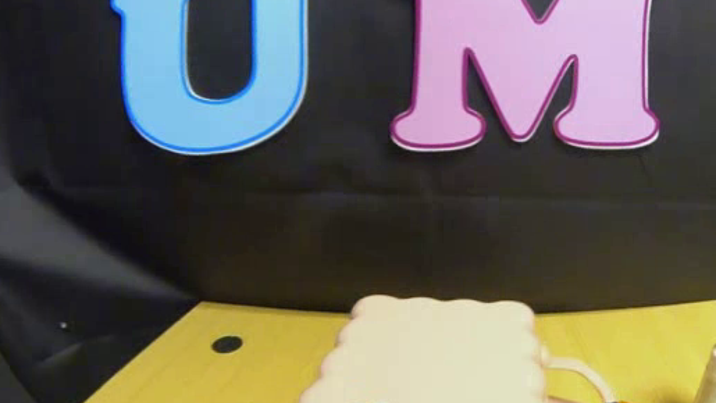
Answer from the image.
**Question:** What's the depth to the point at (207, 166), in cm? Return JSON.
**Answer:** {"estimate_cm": 64.2}

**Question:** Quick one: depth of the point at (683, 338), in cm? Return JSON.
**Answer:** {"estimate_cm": 51.1}

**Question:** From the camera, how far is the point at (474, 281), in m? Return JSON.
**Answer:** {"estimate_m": 0.645}

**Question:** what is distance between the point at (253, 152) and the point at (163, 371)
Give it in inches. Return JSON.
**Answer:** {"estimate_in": 15.7}

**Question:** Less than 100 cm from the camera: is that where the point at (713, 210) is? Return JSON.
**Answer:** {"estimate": true}

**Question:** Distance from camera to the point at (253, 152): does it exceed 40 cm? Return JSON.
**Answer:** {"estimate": true}

